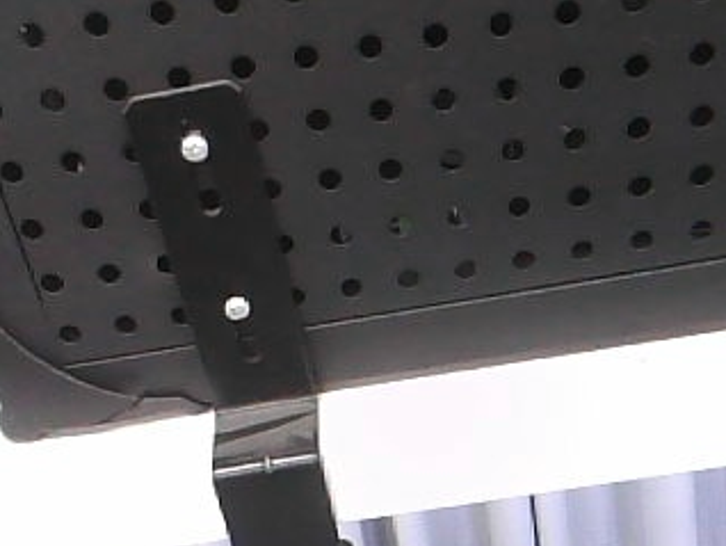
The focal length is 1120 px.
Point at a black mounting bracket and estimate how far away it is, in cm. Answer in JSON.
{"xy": [195, 145], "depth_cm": 28.8}
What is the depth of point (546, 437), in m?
0.318
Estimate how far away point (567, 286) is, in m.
0.318
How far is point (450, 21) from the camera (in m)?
0.278
